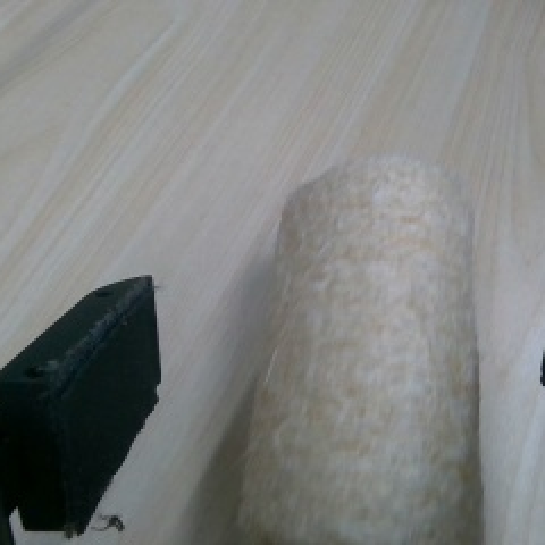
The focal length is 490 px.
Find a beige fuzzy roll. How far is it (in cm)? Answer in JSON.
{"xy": [364, 455], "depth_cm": 8.3}
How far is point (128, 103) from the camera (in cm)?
18.4
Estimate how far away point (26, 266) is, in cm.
14.9
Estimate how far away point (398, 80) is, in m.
0.196
